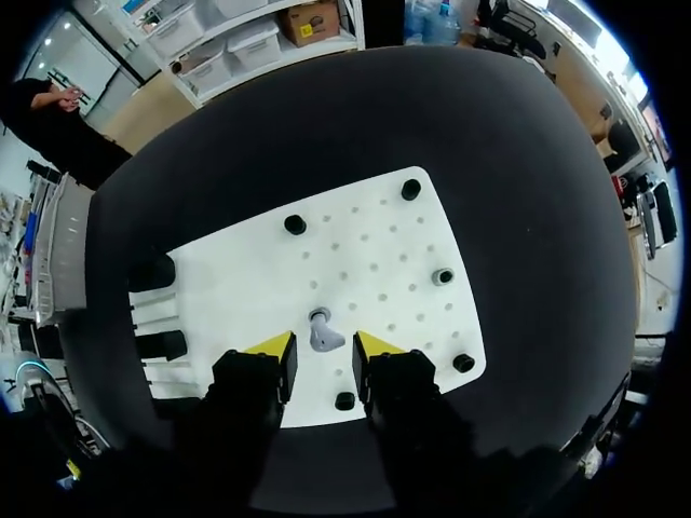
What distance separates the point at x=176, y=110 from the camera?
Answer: Roughly 1.309 m from the viewpoint.
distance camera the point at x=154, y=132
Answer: It's about 1.309 m away.
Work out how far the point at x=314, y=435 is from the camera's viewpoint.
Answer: 0.129 m or so.
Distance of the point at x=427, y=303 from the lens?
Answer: Somewhere near 0.133 m.
